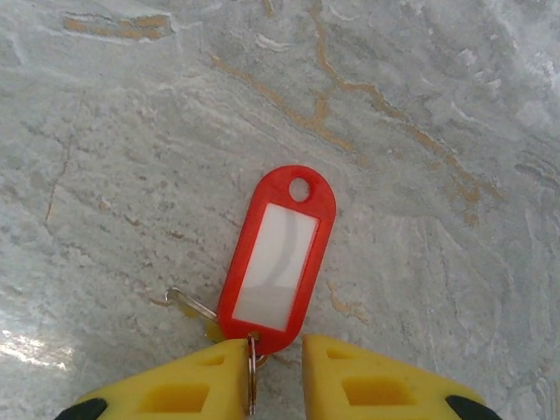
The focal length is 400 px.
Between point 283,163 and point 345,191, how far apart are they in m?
0.019

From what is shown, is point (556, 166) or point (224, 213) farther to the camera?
point (556, 166)

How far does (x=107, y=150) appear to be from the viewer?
0.300 ft

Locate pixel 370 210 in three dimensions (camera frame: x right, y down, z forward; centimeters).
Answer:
(2.4, 0.0, 10.7)

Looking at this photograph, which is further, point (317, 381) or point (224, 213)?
point (224, 213)

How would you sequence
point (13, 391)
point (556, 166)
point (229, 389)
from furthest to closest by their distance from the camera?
1. point (556, 166)
2. point (13, 391)
3. point (229, 389)

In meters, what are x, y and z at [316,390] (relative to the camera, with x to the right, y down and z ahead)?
(0.007, 0.032, 0.071)

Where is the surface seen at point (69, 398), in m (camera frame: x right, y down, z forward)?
(-0.049, 0.044, 0.091)

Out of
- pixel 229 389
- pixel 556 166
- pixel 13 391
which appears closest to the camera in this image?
pixel 229 389

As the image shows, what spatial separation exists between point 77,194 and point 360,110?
0.074 meters

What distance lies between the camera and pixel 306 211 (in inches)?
3.99

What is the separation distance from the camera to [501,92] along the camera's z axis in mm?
116

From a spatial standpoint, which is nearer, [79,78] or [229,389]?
[229,389]

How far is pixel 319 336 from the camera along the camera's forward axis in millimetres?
90

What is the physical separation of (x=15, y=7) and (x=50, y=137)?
1.16 inches

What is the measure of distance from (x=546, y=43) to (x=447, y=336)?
93 mm

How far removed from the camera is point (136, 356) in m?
0.094

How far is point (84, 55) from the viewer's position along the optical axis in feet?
0.294

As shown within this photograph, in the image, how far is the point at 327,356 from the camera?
0.079m

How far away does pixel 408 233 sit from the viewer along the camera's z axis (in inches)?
4.35

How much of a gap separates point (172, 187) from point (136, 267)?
2.1cm

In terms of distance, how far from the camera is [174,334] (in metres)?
0.096

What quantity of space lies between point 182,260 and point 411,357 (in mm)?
69
